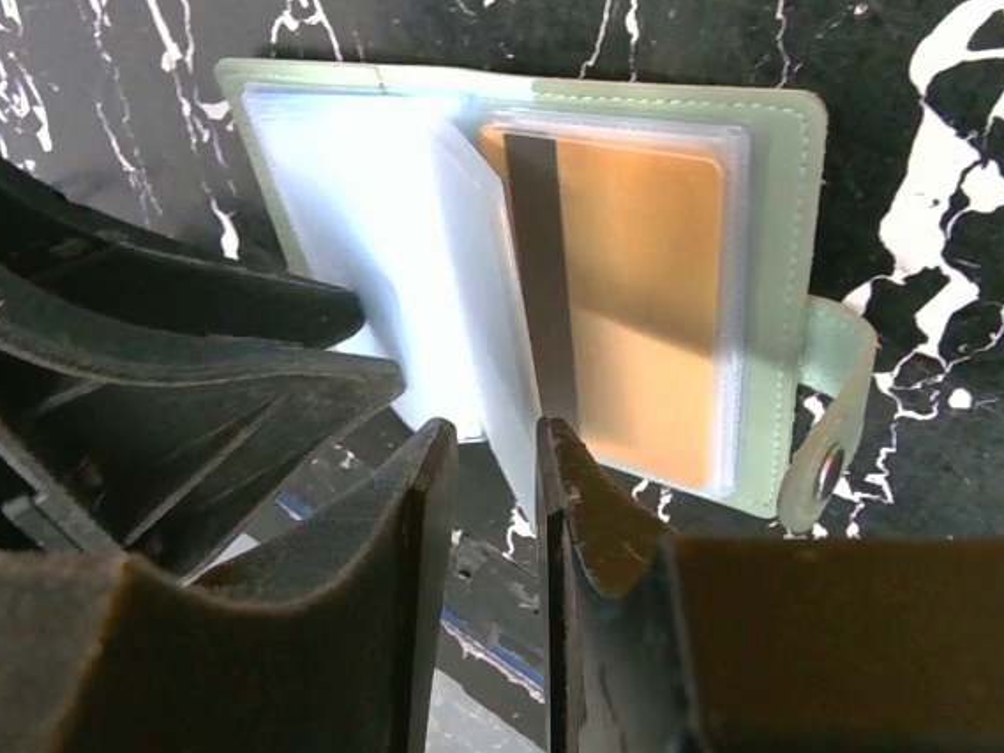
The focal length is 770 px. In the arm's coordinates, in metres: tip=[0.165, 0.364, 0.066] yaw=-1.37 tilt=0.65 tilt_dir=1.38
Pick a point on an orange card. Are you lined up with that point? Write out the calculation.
Orange card: pixel (646, 304)
Where the gripper would land if lowered straight down: (607, 322)
Offset right in the image ≈ 0.009 m
Offset up in the image ≈ 0.008 m
Image right, in the arm's axes = (cos(yaw), sin(yaw)) = (cos(-1.37), sin(-1.37)) = (0.199, -0.980)
Image up, in the arm's axes = (-sin(yaw), cos(yaw)) = (0.980, 0.199)
Move = offset right * image right + offset up * image up = 0.009 * (0.199, -0.980) + 0.008 * (0.980, 0.199) = (0.010, -0.007) m
Goal = tip + move = (0.165, 0.364) + (0.010, -0.007) = (0.175, 0.357) m
Length of the move = sqrt(0.010^2 + (-0.007)^2) = 0.012 m
Lined up (within 0.02 m)? 0.012 < 0.02, so yes
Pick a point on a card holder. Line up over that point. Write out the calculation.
Card holder: pixel (779, 126)
Where the gripper would land if lowered straight down: (607, 322)
Offset right in the image ≈ 0.029 m
Offset up in the image ≈ 0.053 m
Image right, in the arm's axes = (cos(yaw), sin(yaw)) = (cos(-1.37), sin(-1.37)) = (0.199, -0.980)
Image up, in the arm's axes = (-sin(yaw), cos(yaw)) = (0.980, 0.199)
Move = offset right * image right + offset up * image up = 0.029 * (0.199, -0.980) + 0.053 * (0.980, 0.199) = (0.058, -0.018) m
Goal = tip + move = (0.165, 0.364) + (0.058, -0.018) = (0.223, 0.346) m
Length of the move = sqrt(0.058^2 + (-0.018)^2) = 0.061 m
Lined up to begin with (within 0.02 m)? 0.061 >= 0.02, so no
